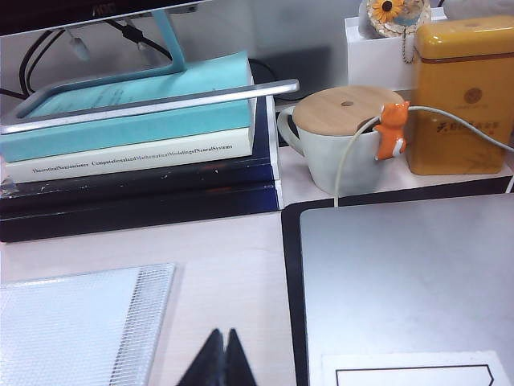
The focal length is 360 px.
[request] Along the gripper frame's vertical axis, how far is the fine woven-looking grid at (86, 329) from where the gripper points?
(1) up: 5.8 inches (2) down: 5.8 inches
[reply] 2
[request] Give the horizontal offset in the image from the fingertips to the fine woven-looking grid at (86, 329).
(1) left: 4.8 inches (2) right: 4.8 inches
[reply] 1
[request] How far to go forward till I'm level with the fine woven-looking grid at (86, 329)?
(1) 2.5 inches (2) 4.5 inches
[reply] 2
